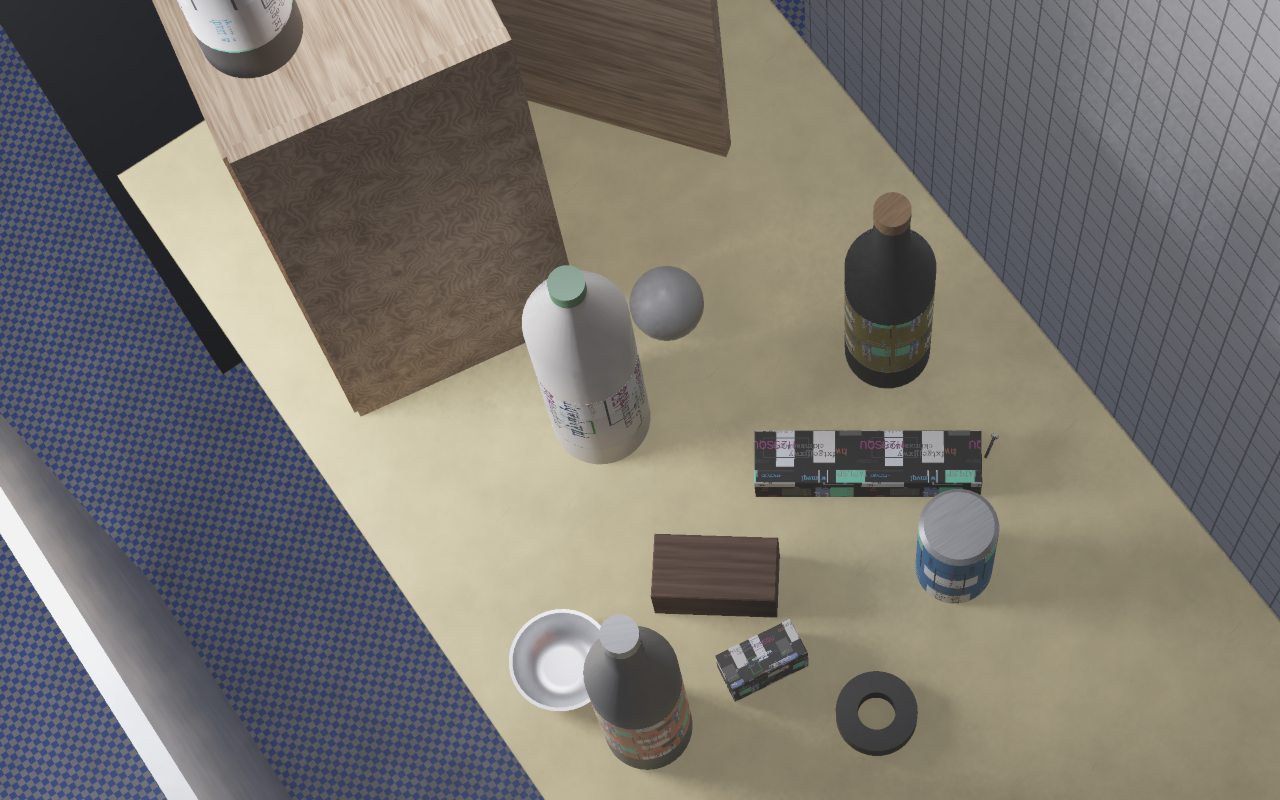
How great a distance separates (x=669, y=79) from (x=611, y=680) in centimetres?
57.3

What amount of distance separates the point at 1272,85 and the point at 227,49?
0.834 metres

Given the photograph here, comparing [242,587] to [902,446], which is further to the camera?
[242,587]

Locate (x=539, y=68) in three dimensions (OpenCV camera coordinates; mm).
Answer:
(-91, -300, 2372)

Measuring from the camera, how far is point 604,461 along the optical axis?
2.314 metres

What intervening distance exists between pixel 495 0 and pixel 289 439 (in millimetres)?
1212

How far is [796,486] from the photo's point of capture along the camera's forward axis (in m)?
2.269

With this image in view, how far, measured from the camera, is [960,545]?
2.144 metres

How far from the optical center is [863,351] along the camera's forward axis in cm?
226.1

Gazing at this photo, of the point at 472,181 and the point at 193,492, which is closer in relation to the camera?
the point at 472,181

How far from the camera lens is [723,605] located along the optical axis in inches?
87.91

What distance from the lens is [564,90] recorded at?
2.398 metres

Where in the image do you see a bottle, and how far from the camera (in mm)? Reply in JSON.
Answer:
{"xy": [587, 365], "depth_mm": 2101}

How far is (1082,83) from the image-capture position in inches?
96.58

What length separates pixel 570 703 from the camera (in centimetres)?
223.4

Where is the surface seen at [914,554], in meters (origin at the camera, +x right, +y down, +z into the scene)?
(0.238, 0.134, 2.271)

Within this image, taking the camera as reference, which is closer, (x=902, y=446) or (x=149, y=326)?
(x=902, y=446)

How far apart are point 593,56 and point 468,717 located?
3.811 ft
